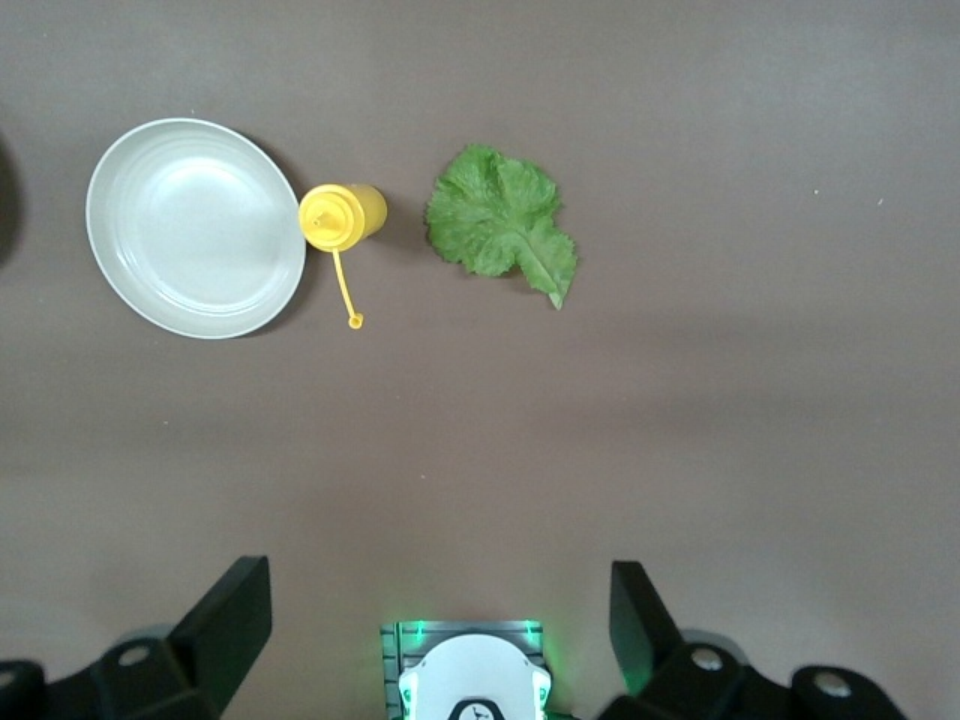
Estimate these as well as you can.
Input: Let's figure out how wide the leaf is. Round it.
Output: 0.14 metres.
